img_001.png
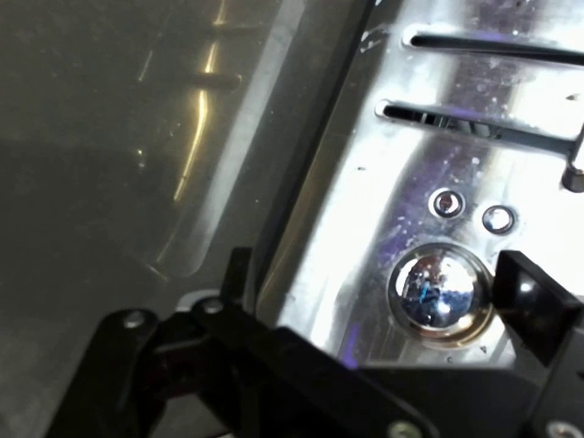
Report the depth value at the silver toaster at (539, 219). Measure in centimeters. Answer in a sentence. Its depth is about 16.5 cm.
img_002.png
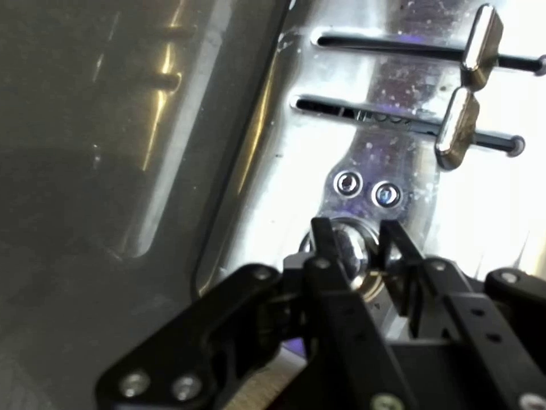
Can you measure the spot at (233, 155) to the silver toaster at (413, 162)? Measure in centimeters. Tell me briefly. About 10.3 cm apart.
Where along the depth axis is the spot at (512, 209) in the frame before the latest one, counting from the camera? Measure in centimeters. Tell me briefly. Close to 17.0 cm.
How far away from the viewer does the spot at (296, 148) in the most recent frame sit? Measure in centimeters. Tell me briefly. About 21.5 cm from the camera.
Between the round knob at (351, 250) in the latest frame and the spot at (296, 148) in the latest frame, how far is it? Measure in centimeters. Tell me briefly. Close to 6.4 cm.
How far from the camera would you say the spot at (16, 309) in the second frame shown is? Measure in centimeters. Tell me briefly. Maybe 18.7 cm.
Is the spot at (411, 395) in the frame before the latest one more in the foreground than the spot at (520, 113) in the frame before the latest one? yes
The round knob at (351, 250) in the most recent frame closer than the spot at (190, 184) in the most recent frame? yes
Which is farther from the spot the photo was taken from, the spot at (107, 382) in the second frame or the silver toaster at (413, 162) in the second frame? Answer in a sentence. That's the silver toaster at (413, 162) in the second frame.
